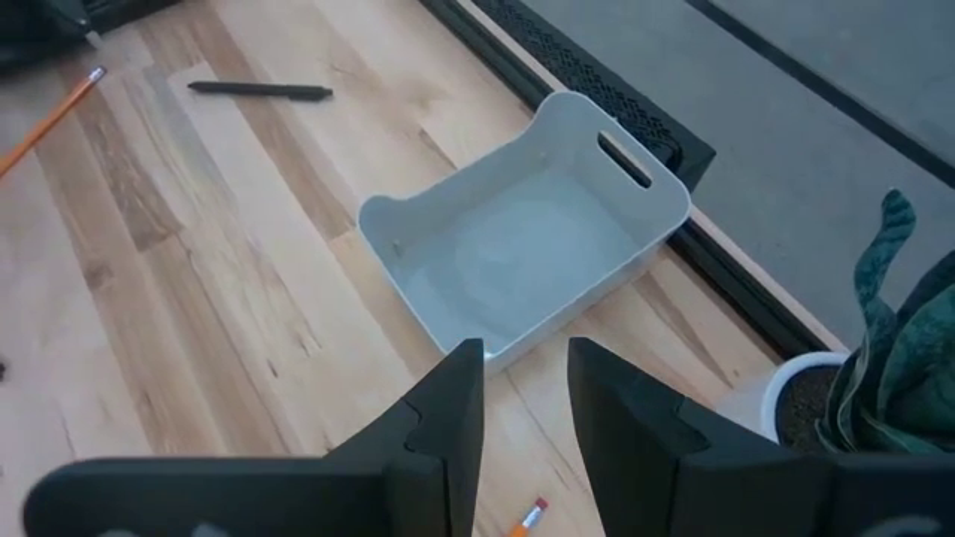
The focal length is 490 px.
Poking the potted plant at (863, 402) so it drifts toward the black pen at (314, 94): left or right side, as the camera sees it? right
Using the usual image convention with the origin at the top-left corner, which has a smaller row index: the potted plant at (863, 402) or the black pen at (314, 94)? the black pen
Suppose the black pen at (314, 94) gets carried past the potted plant at (863, 402) to its far side. Would it go right or left across the image? right
